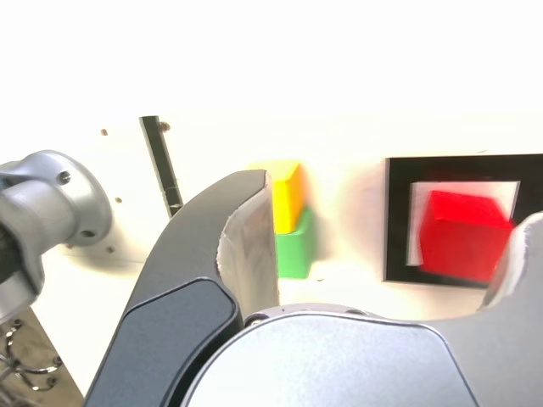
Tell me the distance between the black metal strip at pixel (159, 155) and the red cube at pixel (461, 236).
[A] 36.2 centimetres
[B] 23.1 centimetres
B
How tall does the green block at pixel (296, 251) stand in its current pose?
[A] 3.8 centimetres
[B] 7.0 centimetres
A
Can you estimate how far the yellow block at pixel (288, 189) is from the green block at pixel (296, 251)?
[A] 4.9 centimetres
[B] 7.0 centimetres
A
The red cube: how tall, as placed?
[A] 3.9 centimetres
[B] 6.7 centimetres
A
